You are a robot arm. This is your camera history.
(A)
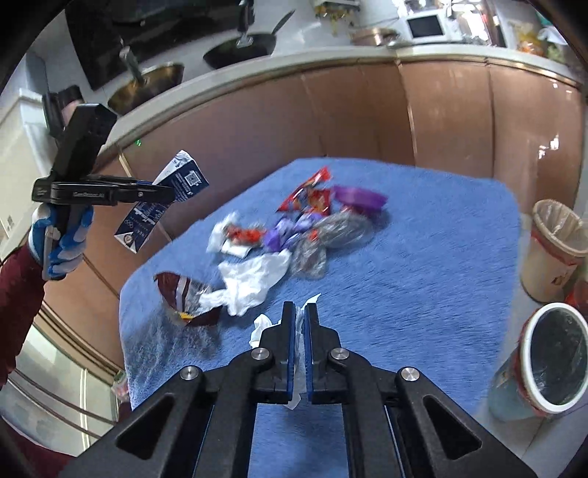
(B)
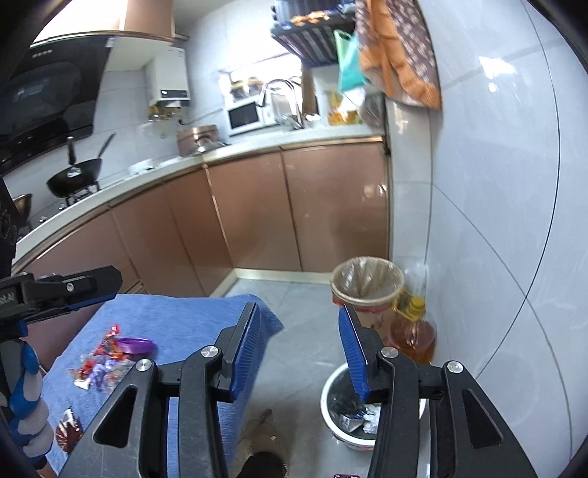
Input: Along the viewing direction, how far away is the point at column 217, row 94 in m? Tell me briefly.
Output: It's about 1.366 m away.
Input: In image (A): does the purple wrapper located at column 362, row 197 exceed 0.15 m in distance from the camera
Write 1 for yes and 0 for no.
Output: 1
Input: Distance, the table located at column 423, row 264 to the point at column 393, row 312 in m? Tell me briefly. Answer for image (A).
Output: 0.071 m or so.
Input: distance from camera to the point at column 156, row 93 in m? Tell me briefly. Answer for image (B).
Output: Looks like 1.047 m.
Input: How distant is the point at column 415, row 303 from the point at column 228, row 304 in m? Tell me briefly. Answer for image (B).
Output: They're about 0.476 m apart.
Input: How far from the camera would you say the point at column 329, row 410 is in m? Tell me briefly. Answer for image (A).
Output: 0.150 m or so.
